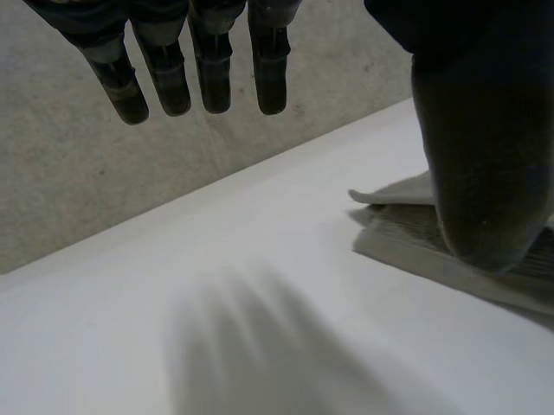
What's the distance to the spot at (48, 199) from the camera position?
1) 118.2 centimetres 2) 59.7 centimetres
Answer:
2)
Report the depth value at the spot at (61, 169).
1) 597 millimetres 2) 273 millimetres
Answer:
1)
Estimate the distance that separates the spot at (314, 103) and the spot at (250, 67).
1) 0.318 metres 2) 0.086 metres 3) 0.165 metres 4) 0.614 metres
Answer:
3)
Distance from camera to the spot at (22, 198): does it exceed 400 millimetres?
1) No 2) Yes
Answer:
2)
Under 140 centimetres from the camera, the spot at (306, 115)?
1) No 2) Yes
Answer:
2)
